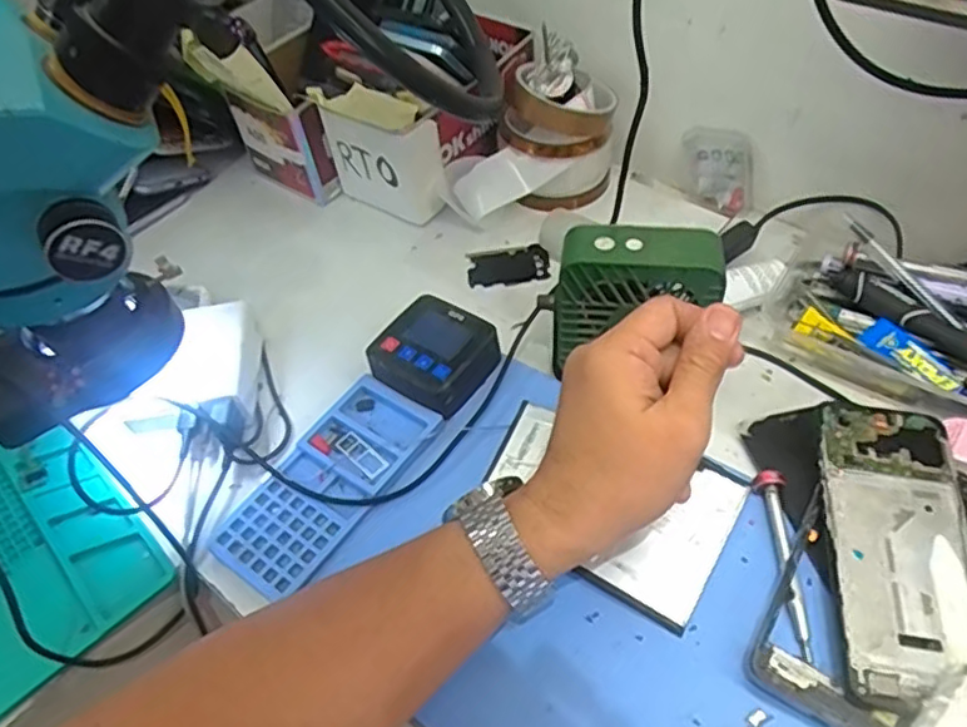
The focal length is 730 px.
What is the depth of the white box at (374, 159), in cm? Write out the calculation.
Edges: (334, 166), (444, 166)
Real size parallel to the image plane ≈ 9.2 cm
Size in the image = 444 - 334 = 110 px
Depth = focal length * real size / size in the image = 730 * 9.2 / 110 = 61.1 cm
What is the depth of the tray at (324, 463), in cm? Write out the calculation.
Edges: (403, 396), (243, 579)
Real size parallel to the image plane ≈ 15.2 cm
Size in the image = sqrt((403 - 243)^2 + (579 - 396)^2) = 243 px
Depth = focal length * real size / size in the image = 730 * 15.2 / 243 = 45.7 cm
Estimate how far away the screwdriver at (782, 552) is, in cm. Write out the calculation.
Edges: (770, 470), (804, 661)
Real size parallel to the image plane ≈ 10.4 cm
Size in the image = sqrt((804 - 770)^2 + (661 - 470)^2) = 194 px
Depth = focal length * real size / size in the image = 730 * 10.4 / 194 = 39.1 cm
